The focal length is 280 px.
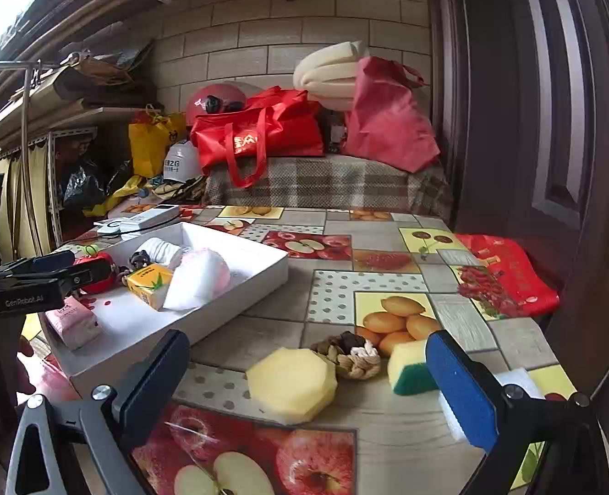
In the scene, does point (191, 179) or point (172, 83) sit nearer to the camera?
point (191, 179)

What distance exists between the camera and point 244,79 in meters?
1.022

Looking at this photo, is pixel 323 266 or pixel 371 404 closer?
pixel 371 404

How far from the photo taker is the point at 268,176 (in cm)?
81.6

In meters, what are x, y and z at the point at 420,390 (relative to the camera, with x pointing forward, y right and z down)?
(0.199, 0.096, 0.118)

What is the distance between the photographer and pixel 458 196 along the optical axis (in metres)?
0.730

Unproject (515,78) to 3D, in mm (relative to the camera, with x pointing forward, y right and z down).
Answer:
(550, 629, -507)

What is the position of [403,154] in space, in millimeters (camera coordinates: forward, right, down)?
(685, 260, -245)

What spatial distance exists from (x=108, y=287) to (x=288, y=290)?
0.851ft

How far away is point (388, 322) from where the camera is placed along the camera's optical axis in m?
0.303

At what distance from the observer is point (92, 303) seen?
0.970 ft

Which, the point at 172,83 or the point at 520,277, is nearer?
the point at 520,277

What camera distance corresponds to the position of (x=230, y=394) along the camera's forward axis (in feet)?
0.676

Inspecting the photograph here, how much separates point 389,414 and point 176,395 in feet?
0.576

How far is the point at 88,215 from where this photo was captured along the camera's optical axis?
102.3cm

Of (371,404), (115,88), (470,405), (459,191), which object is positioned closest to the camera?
(470,405)

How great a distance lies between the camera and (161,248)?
39.1 cm

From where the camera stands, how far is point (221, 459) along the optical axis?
147mm

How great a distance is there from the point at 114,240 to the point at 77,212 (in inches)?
32.46

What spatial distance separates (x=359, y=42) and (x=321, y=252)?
31.23 inches

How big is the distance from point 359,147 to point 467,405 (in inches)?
30.64

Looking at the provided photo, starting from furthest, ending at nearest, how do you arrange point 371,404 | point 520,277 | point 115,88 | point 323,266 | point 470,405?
point 115,88 > point 520,277 > point 323,266 > point 371,404 > point 470,405

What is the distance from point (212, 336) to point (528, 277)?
27.61 inches
